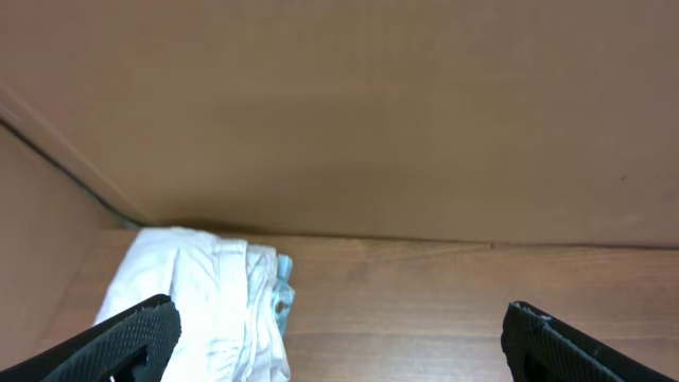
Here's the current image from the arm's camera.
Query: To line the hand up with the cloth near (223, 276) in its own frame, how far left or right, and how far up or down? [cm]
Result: left 16.9 centimeters / down 25.2 centimeters
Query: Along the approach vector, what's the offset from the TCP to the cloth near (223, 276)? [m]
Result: 0.317 meters
